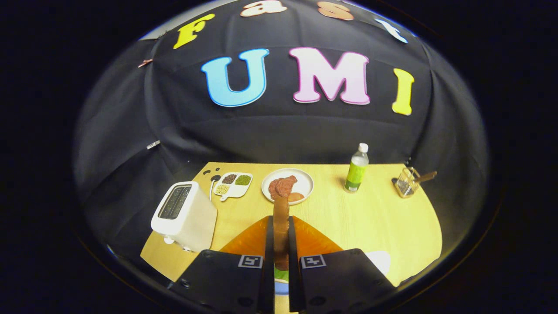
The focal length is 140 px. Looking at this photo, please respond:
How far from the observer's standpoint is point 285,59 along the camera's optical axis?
442 millimetres

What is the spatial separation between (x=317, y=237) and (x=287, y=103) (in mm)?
591

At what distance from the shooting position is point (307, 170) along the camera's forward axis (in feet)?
2.134

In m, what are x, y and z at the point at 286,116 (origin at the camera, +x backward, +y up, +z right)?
(-0.603, 0.236, 0.014)

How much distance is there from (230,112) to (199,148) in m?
0.350

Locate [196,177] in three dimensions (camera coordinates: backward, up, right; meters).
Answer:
(-0.666, -0.090, -0.466)

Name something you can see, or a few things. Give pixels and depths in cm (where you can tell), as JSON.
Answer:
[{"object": "white plate", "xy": [306, 179], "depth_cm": 58.0}, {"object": "wooden table", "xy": [370, 218], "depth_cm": 37.7}, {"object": "orange mat", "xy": [248, 240], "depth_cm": 9.6}, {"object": "green bottle", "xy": [356, 169], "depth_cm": 43.5}, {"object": "white toaster", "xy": [183, 216], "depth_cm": 25.4}, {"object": "glass cup", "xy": [406, 182]}]

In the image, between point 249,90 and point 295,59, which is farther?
point 249,90

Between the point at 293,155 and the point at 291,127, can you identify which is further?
the point at 293,155

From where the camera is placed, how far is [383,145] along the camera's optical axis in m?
0.627

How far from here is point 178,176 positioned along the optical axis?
83.3 cm

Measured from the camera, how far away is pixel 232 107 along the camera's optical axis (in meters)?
0.596

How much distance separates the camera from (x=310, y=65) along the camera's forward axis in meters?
0.447

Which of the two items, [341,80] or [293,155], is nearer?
[341,80]

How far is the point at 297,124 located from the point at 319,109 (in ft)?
0.401

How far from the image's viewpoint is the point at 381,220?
35.8cm

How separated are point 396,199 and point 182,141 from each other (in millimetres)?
1171

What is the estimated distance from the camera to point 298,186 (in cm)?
56.2
